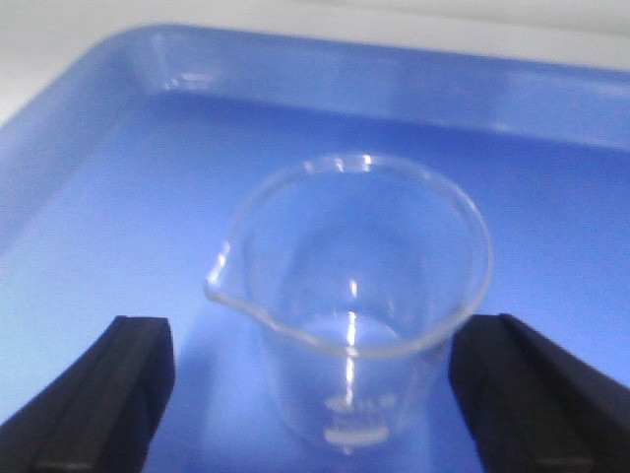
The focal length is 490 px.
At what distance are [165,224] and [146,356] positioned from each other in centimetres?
11.0

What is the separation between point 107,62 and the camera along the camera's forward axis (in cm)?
22.0

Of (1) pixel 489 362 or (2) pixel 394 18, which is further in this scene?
(2) pixel 394 18

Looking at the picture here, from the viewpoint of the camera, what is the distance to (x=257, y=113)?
0.240 m

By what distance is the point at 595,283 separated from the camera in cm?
17.7

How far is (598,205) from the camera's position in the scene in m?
0.199

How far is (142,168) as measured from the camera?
20.8cm

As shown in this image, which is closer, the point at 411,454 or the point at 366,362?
the point at 366,362

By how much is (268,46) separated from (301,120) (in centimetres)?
3.7

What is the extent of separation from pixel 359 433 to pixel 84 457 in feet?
0.286

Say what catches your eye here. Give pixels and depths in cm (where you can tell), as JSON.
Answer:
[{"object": "clear glass beaker", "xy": [353, 295]}, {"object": "blue tray", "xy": [107, 187], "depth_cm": 20.4}]

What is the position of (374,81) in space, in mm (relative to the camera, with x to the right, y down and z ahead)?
(27, -64, 226)

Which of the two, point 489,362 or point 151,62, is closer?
point 489,362

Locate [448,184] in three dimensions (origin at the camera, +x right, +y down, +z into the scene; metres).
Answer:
(0.054, -0.014, 0.198)

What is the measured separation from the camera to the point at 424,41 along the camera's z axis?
0.943ft

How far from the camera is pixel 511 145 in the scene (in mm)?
222

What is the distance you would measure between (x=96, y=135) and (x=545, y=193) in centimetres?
20.6

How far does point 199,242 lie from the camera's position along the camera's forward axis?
19.0 cm
